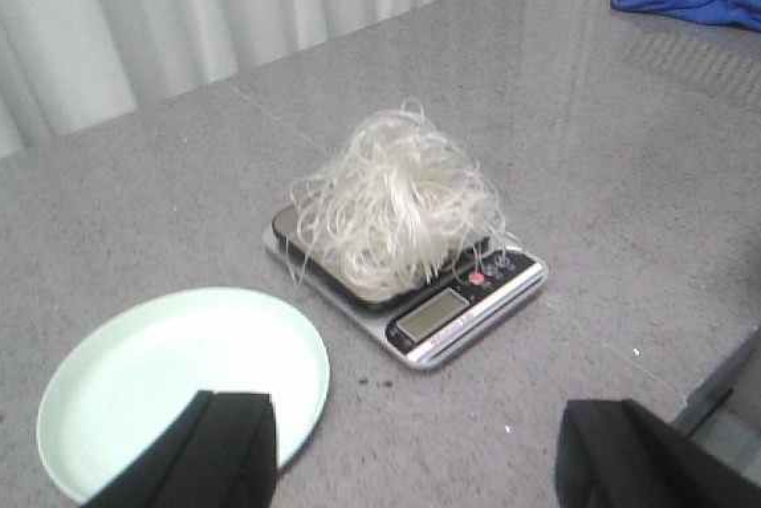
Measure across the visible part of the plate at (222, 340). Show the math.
Real size ≈ 18.3 cm
Edge pixels: (39, 412), (327, 362)
Size in the image = sqrt((327 - 39)^2 + (412 - 362)^2) = 292 px
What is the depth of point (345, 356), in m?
0.47
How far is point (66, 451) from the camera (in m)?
0.40
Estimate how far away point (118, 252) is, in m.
0.56
